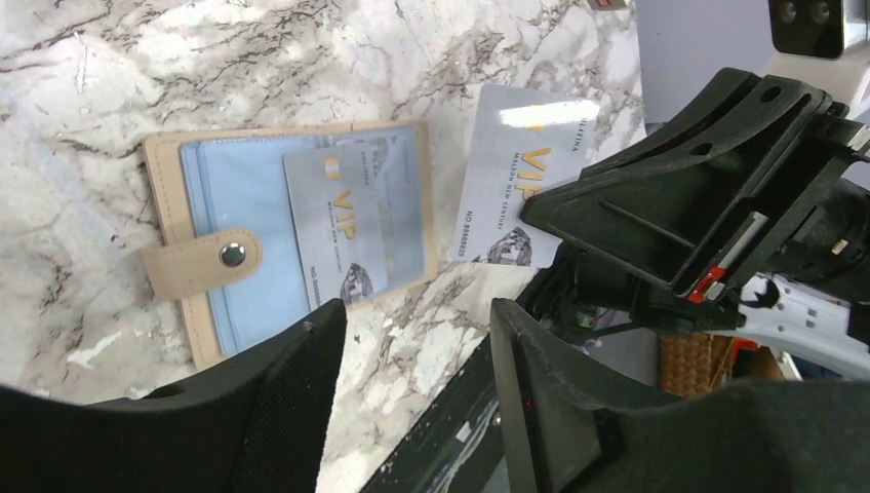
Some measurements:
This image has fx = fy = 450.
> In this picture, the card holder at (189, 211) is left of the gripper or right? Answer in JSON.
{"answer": "left"}
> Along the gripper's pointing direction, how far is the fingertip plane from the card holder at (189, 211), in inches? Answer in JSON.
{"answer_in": 2.0}
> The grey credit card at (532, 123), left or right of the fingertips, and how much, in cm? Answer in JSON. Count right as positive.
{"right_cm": 4.9}
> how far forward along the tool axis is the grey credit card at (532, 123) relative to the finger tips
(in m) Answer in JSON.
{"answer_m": 0.085}
